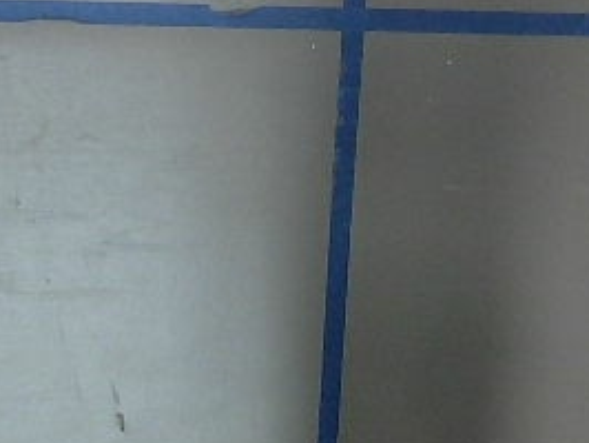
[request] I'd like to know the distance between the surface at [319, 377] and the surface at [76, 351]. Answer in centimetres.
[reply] 11.8
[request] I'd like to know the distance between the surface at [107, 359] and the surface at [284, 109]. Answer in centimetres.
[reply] 14.5
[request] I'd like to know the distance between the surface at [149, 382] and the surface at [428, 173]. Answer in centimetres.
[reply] 16.4
